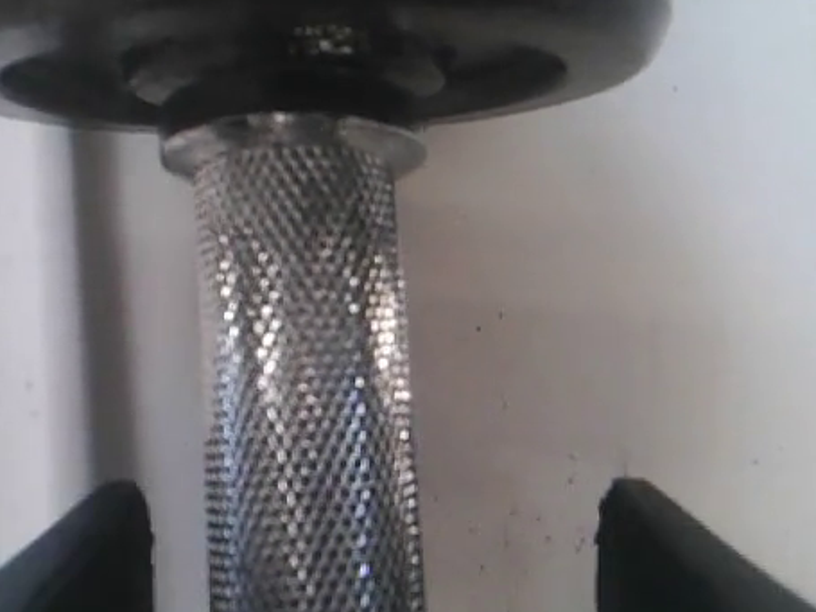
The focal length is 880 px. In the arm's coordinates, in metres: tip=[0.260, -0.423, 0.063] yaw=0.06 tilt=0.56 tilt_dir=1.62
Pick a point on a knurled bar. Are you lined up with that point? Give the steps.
Knurled bar: pixel (303, 458)
Where the gripper would land: (374, 543)
Gap right in the picture ≈ -0.008 m
Gap up in the picture ≈ 0.011 m
Picture right, in the arm's axes = (cos(yaw), sin(yaw)) = (cos(0.06), sin(0.06)) = (0.998, 0.060)
Picture up, in the arm's axes = (-sin(yaw), cos(yaw)) = (-0.060, 0.998)
Move = gap right · picture right + gap up · picture up = -0.008 · (0.998, 0.060) + 0.011 · (-0.060, 0.998) = (-0.009, 0.010) m
Target = tip + move = (0.260, -0.423) + (-0.009, 0.010) = (0.251, -0.413) m
Length of the move = √((-0.009)² + 0.010²) = 0.013 m
Lined up (within 0.02 m)? 0.013 < 0.02, so yes
